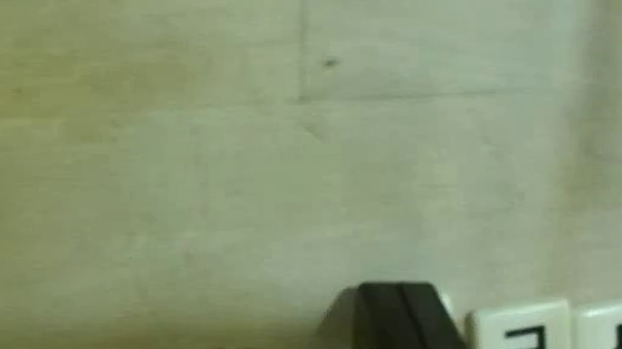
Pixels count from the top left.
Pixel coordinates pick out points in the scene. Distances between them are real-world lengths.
Operator: Determine the distance from the spot at pixel column 503, row 72 to the spot at pixel column 98, row 183.
Robot: 7.6 centimeters
Operator: Determine the distance from the spot at pixel column 414, row 94 to the spot at pixel column 153, row 326.
Robot: 6.7 centimeters
Operator: Determine the distance from the spot at pixel column 393, row 89 to the spot at pixel column 52, row 208.
Robot: 6.6 centimeters
